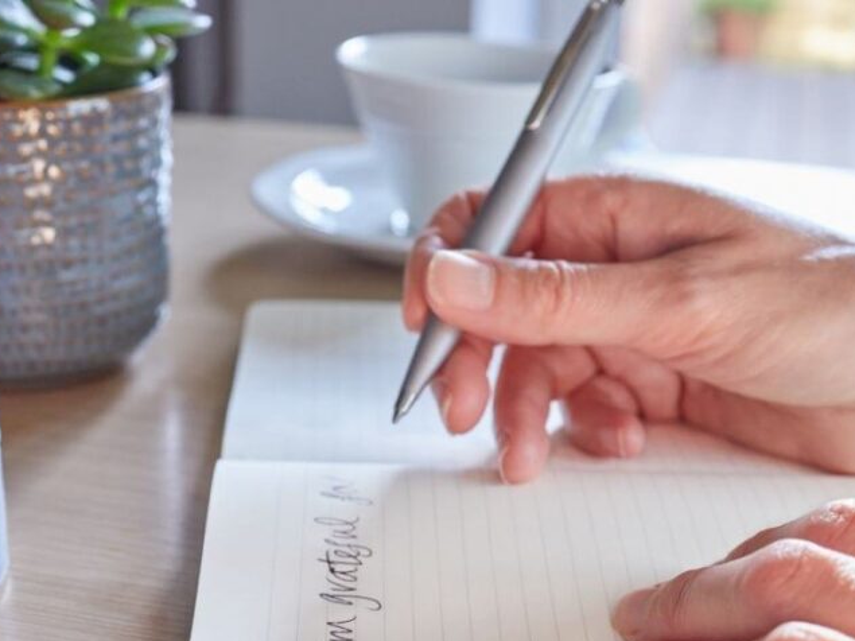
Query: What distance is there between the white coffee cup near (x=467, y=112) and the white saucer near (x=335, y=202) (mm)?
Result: The white coffee cup near (x=467, y=112) and the white saucer near (x=335, y=202) are 91 mm apart.
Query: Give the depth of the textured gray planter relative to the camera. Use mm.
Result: The distance between the camera and the textured gray planter comes out to 539 mm.
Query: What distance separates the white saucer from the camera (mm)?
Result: The white saucer is at a depth of 710 mm.
